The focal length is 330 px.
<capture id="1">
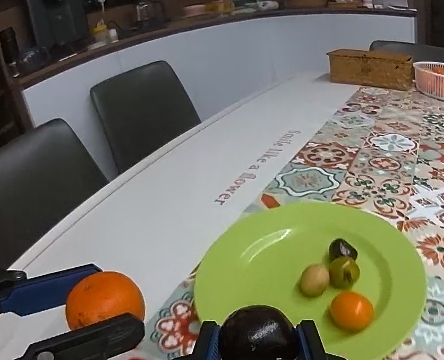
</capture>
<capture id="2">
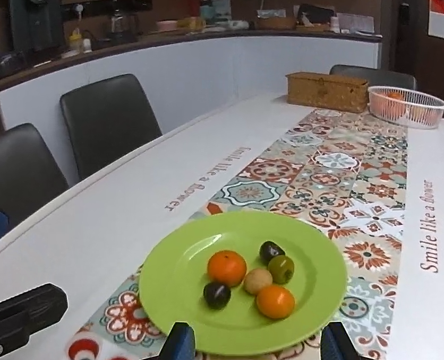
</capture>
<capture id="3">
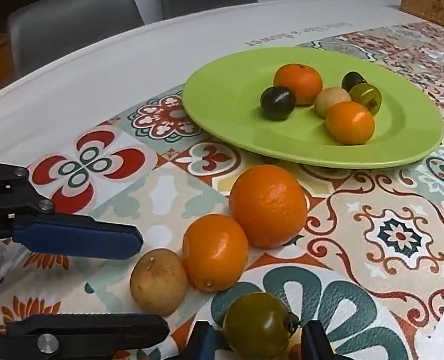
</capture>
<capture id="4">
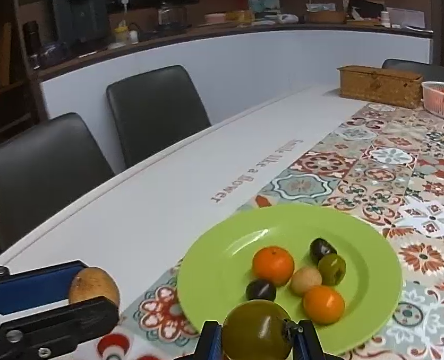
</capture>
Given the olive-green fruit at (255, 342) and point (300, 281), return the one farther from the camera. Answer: point (300, 281)
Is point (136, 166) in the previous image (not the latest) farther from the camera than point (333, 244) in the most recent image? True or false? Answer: false
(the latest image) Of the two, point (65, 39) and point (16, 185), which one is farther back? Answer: point (65, 39)
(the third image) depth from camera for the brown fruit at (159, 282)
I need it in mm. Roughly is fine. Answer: 128
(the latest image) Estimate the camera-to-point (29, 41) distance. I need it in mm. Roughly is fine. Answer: 1048
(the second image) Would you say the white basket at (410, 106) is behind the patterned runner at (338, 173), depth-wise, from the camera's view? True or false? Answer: true
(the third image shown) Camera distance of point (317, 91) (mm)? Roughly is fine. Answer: 254
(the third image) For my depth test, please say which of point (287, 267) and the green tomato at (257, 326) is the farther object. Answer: point (287, 267)
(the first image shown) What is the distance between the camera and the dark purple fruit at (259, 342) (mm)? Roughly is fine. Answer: 99
